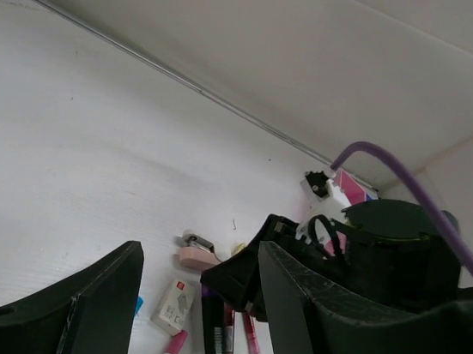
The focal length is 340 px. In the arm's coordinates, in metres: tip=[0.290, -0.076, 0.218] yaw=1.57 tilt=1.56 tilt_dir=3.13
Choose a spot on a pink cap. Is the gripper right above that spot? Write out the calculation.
Pink cap: at (177, 343)
Spot straight below the gripper: (65, 352)
Offset right in the picture ~ 0.106 m
Offset up in the picture ~ 0.026 m
Picture right, in the arm's axes = (cos(yaw), sin(yaw)) = (cos(1.57), sin(1.57)) = (0.001, 1.000)
Picture up, in the arm's axes = (-sin(yaw), cos(yaw)) = (-1.000, 0.001)
Move = offset right * picture right + offset up * picture up = 0.106 * (0.001, 1.000) + 0.026 * (-1.000, 0.001) = (-0.026, 0.106) m
New position = tip + move = (0.290, -0.076) + (-0.026, 0.106) = (0.264, 0.030) m
Length of the move = sqrt((-0.026)**2 + 0.106**2) = 0.109 m
Lined up (within 0.02 m)? 0.109 >= 0.02, so no
